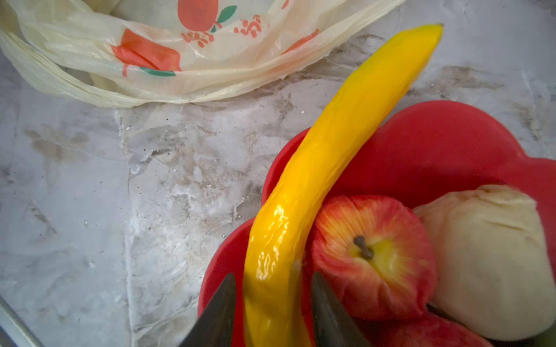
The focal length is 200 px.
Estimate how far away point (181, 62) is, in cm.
12.6
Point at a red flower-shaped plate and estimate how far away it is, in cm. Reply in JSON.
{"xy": [443, 148], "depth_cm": 13.2}
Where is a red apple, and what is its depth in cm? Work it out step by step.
Position in the image: (373, 258)
Endpoints: (312, 259), (433, 256)
Size in pixels = √((433 − 312)² + (259 − 256)²) = 121 px
Real size ≈ 5.6 cm
Depth = focal length × real size ÷ size in pixels = 200 × 5.6 ÷ 121 = 9.3 cm
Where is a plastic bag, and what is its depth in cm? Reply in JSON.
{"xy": [168, 51], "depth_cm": 12.4}
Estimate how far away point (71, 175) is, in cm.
16.8
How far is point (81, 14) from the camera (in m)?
0.126
